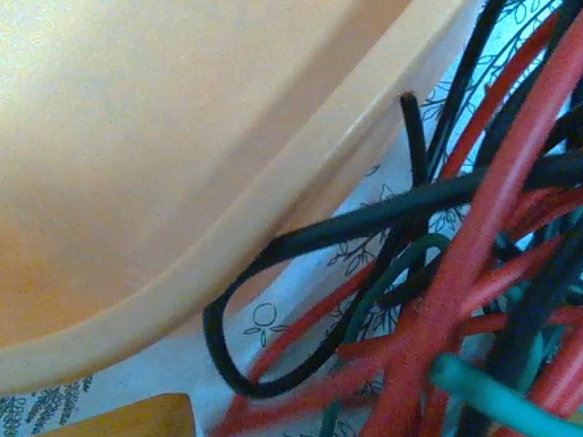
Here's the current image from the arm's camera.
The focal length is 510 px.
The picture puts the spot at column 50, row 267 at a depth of 133 mm.
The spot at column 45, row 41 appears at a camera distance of 156 mm.
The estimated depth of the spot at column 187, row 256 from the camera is 61 mm.
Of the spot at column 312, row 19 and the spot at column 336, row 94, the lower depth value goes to the spot at column 336, row 94.
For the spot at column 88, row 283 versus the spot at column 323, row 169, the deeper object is the spot at column 88, row 283.
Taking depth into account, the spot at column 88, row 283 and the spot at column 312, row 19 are 92 mm apart.
